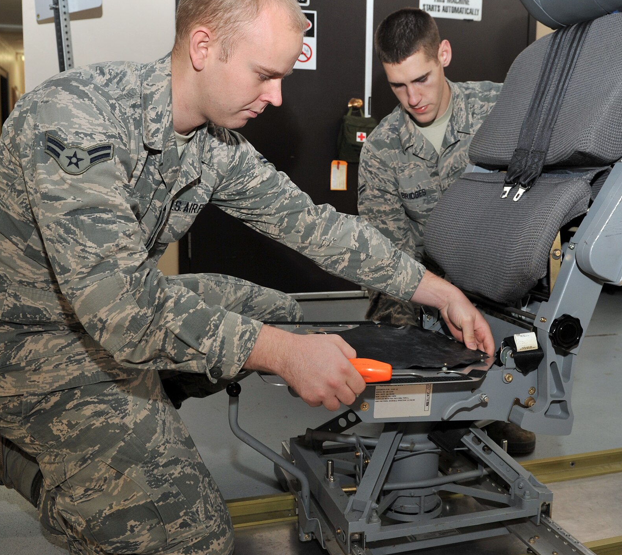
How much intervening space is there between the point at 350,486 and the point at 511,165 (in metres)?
0.87

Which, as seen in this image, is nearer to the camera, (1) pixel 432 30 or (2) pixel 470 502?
(2) pixel 470 502

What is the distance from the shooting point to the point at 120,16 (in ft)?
11.9

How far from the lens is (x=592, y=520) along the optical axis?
66.1 inches

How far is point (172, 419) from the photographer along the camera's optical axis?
145 cm

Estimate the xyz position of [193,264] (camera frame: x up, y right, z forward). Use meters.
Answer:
(0.08, -0.71, 3.97)

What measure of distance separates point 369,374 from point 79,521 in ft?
2.23

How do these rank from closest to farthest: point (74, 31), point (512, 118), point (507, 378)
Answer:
point (507, 378)
point (512, 118)
point (74, 31)

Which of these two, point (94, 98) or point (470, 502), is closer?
point (94, 98)

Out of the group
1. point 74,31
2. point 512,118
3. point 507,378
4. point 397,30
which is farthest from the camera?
point 74,31

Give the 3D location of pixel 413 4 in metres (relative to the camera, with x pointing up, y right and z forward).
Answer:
(1.67, 0.63, 4.03)

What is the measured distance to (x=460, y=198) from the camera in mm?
1688

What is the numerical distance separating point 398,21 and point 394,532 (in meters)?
1.55

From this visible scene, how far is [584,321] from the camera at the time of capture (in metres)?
1.41

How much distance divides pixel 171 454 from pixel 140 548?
0.64 feet

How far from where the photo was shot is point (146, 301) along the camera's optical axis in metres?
1.15

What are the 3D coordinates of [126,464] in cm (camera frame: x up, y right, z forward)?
(-38, -37, 134)

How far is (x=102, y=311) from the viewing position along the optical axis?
112 centimetres

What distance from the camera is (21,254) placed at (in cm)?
133

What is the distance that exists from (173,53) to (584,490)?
155cm

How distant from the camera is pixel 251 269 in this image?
13.3 feet

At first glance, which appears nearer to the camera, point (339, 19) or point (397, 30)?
point (397, 30)

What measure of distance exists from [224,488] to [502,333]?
34.6 inches
